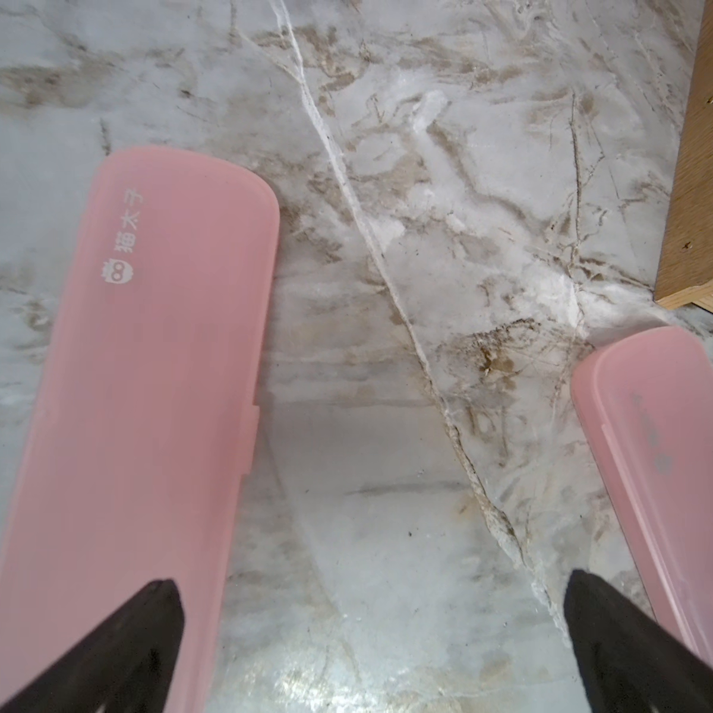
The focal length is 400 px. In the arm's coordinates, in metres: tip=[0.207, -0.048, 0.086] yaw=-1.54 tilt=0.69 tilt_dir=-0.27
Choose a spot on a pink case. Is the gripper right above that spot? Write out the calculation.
Pink case: pixel (145, 417)
Going straight down, the gripper lands at: (330, 531)
Gap right in the image ≈ -0.077 m
Gap up in the image ≈ 0.044 m
Image right, in the arm's axes = (cos(yaw), sin(yaw)) = (cos(-1.54), sin(-1.54)) = (0.031, -1.000)
Image up, in the arm's axes = (-sin(yaw), cos(yaw)) = (1.000, 0.031)
Move = gap right · image right + gap up · image up = -0.077 · (0.031, -1.000) + 0.044 · (1.000, 0.031) = (0.042, 0.078) m
New position = tip + move = (0.207, -0.048) + (0.042, 0.078) = (0.249, 0.030) m
Length of the move = √(0.042² + 0.078²) = 0.089 m
Lined up (within 0.02 m)? 0.089 ≥ 0.02, so no
